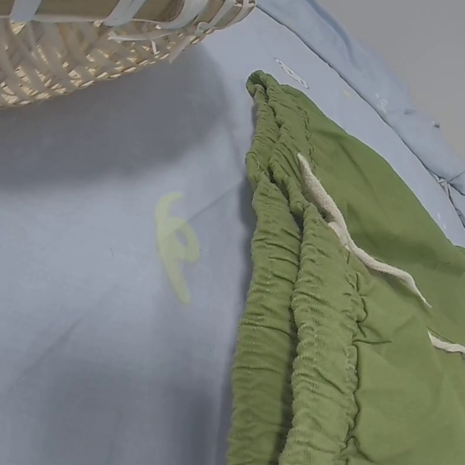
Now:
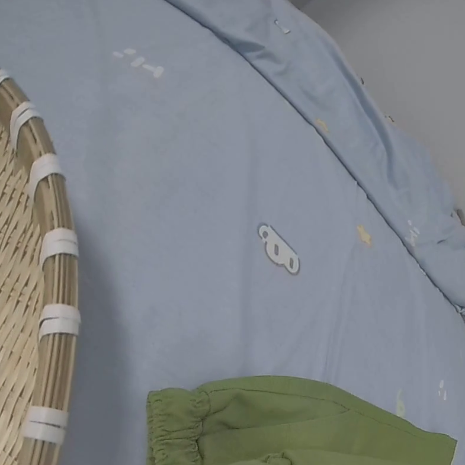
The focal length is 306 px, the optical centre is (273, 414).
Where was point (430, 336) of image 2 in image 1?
[418, 179]
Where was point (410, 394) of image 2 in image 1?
hidden
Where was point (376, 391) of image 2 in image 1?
hidden
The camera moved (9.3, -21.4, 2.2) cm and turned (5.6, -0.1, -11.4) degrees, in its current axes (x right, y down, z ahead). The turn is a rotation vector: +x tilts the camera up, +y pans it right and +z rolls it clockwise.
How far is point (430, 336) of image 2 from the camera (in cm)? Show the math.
In image 1: (418, 179)
Lens distortion: too large to triangulate
Estimated depth ≈ 49.4 cm
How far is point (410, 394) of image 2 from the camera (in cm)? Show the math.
In image 1: hidden, so can't triangulate
Estimated depth ≈ 40.3 cm
